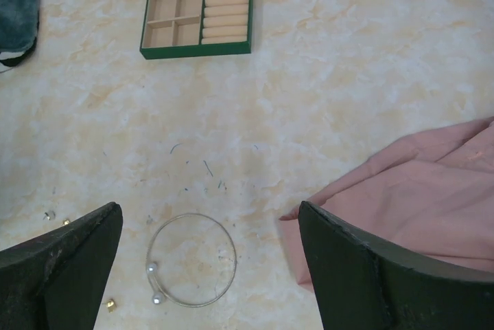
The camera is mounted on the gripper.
hand lined up w/ the green box at (173,16) to within 4 cm? Yes or no? no
How far forward along the gripper's pointing direction does the green box at (173,16) sit relative to the gripper's fingertips? 37.7 cm
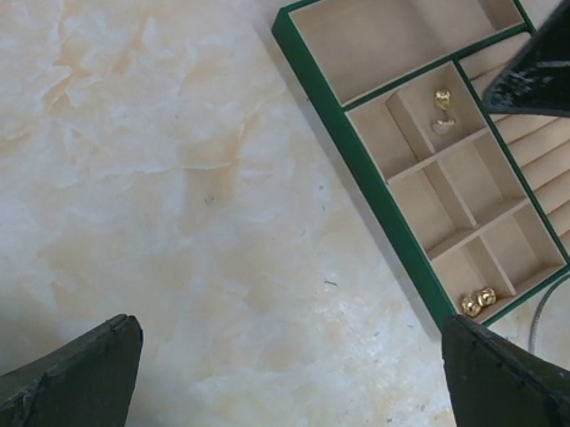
hand lined up w/ the green box at (372,27) to within 3 cm? Yes or no? no
How far forward along the gripper's pointing direction does the green box at (372,27) sit relative to the gripper's fingertips? 24.9 cm
